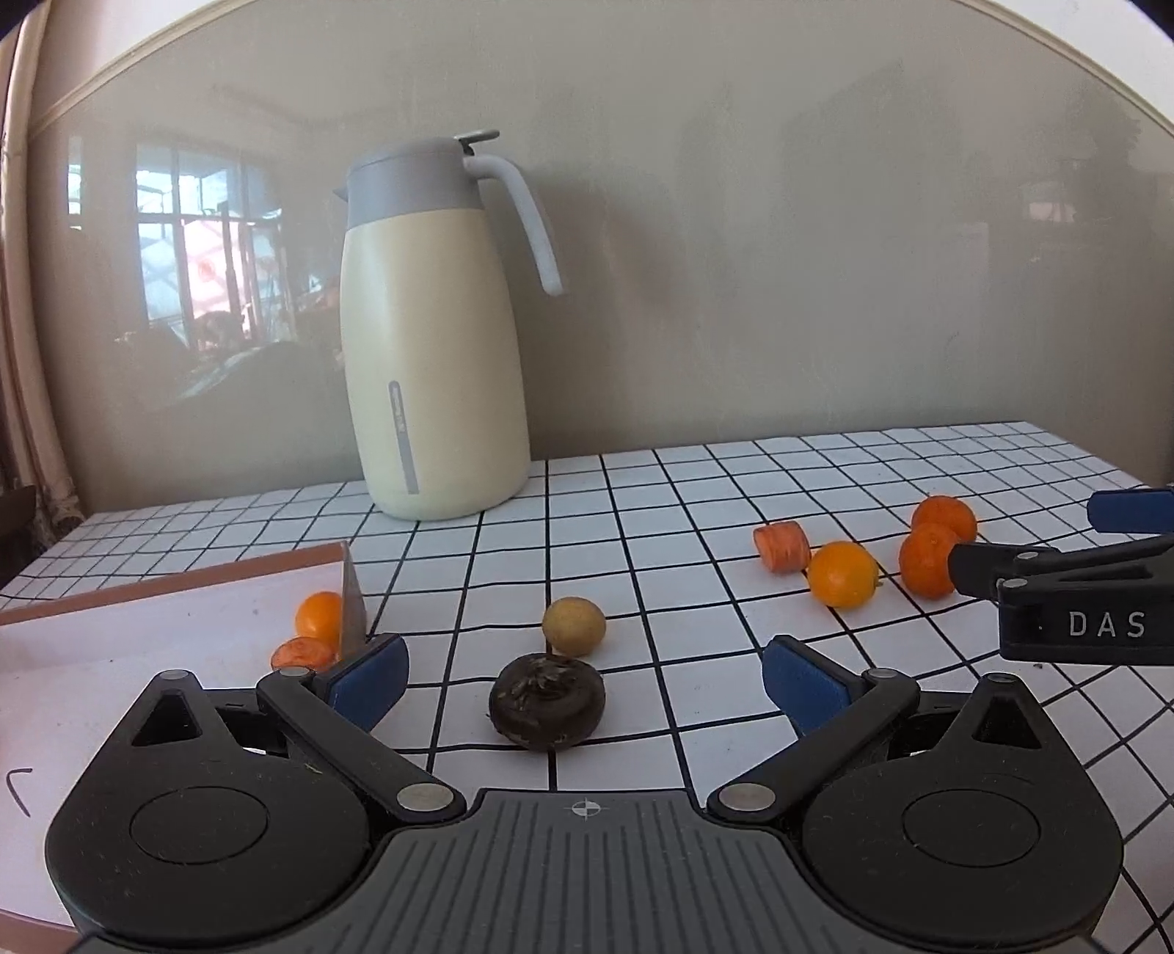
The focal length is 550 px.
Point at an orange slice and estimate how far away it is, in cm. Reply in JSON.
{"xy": [303, 652], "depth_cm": 20.8}
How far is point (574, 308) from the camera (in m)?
0.475
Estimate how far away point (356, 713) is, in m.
0.105
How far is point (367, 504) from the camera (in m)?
0.433
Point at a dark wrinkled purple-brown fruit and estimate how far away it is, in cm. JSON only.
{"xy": [547, 703], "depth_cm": 19.1}
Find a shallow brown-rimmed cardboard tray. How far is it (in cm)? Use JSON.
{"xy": [169, 584], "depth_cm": 23.9}
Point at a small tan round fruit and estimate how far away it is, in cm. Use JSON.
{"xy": [574, 626], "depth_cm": 23.9}
